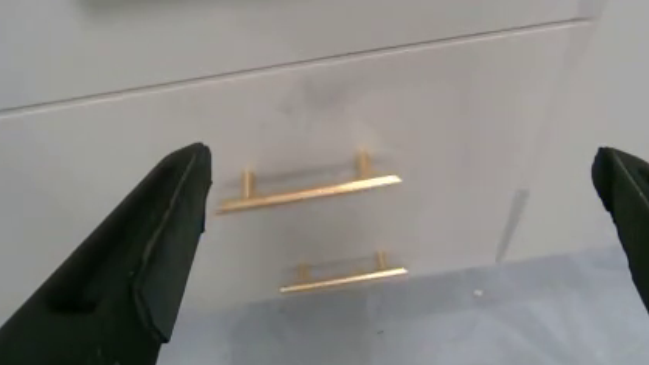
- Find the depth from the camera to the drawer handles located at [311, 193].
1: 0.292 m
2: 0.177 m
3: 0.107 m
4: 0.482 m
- 4
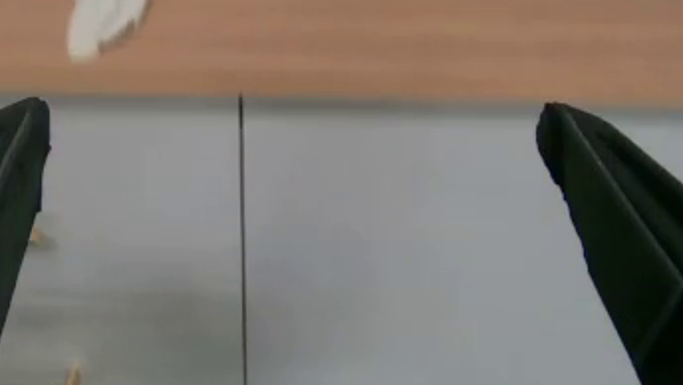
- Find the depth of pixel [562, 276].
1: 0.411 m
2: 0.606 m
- 2
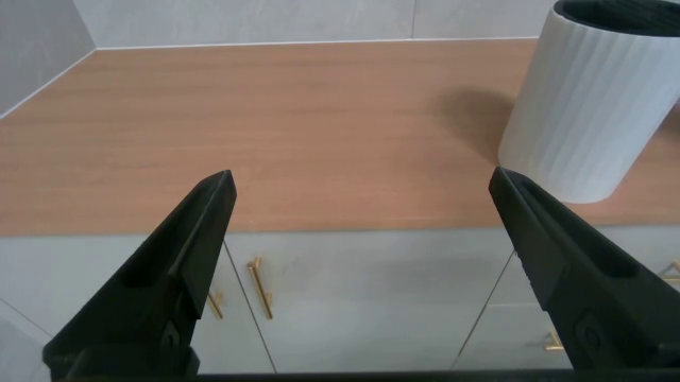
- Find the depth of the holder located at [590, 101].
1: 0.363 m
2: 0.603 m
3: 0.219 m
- 1
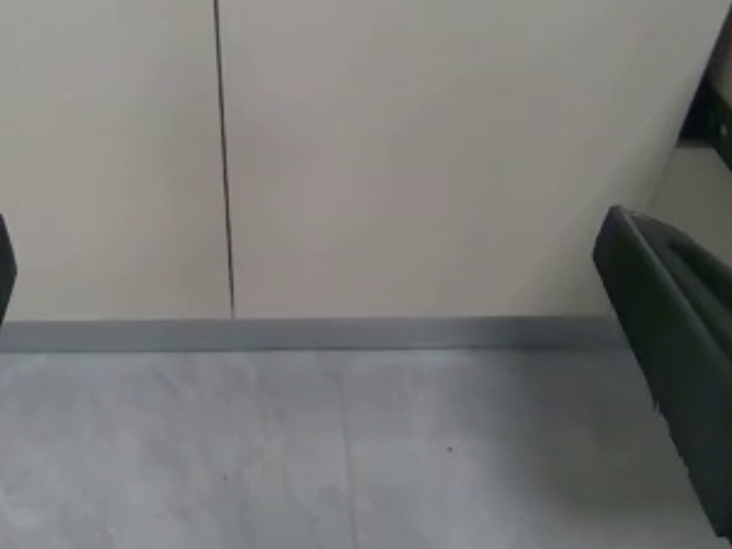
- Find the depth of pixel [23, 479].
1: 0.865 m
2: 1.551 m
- 1
